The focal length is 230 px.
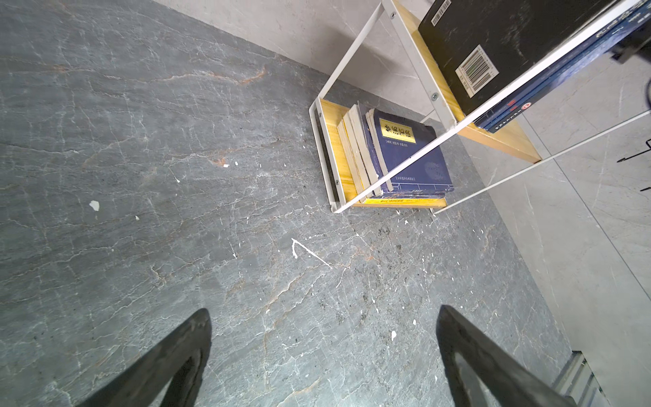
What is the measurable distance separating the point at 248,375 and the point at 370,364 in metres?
0.149

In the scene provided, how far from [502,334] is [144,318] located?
599 mm

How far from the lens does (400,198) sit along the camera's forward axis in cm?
37.6

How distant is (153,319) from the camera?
19.7 centimetres

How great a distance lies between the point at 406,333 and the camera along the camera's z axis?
1.075 feet

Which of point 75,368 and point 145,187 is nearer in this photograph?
point 75,368

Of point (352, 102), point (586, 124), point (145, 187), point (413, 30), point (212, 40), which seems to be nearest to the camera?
point (145, 187)

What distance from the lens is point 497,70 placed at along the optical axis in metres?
0.209

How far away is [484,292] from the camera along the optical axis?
0.489 metres

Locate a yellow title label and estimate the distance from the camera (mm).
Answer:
(397, 131), 383 mm

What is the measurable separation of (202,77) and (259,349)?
344 millimetres

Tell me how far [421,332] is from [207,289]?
0.307m

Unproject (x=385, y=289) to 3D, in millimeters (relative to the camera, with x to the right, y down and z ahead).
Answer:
(91, 133, 342)

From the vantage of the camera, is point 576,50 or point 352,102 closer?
point 576,50

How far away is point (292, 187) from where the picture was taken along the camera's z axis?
33.6cm

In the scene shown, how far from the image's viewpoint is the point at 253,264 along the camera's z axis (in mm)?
260

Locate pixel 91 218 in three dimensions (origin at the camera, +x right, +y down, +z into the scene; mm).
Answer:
(-210, 20, 204)

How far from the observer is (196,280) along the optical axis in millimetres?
225
